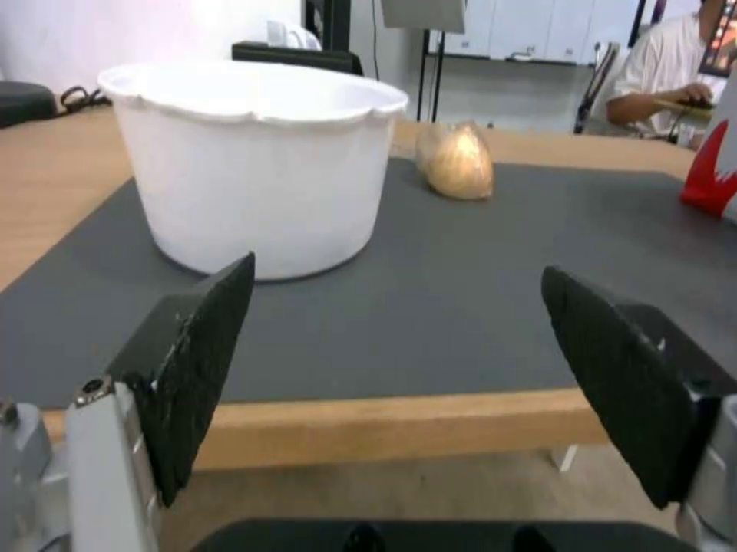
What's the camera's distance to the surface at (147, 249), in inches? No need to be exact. Its depth is about 12 inches.
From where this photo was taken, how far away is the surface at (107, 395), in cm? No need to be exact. Looks like 7 centimetres.
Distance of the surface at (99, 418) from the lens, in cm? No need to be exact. It's roughly 7 centimetres from the lens.
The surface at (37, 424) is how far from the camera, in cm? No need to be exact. The camera is 7 centimetres from the surface at (37, 424).
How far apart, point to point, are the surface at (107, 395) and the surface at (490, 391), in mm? 192 millimetres
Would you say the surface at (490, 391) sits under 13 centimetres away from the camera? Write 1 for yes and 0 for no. 0
